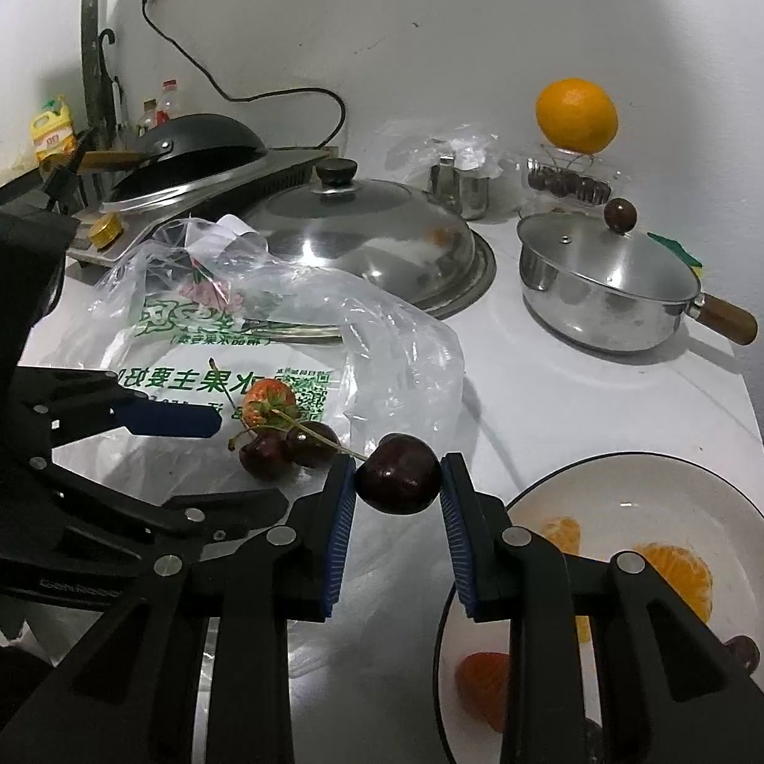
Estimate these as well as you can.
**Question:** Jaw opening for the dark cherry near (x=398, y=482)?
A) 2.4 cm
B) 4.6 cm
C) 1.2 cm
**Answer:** A) 2.4 cm

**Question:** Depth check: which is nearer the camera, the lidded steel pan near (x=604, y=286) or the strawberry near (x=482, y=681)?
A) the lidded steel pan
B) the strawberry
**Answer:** B) the strawberry

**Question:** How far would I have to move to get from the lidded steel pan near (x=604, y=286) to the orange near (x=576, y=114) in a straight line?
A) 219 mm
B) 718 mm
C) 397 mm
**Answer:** A) 219 mm

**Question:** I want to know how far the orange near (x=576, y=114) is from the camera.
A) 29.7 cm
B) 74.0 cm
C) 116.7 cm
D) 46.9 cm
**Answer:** A) 29.7 cm

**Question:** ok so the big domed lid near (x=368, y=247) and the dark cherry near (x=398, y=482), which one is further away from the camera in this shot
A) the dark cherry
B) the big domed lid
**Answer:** B) the big domed lid

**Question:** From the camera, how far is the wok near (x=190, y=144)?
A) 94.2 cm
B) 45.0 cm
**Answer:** B) 45.0 cm

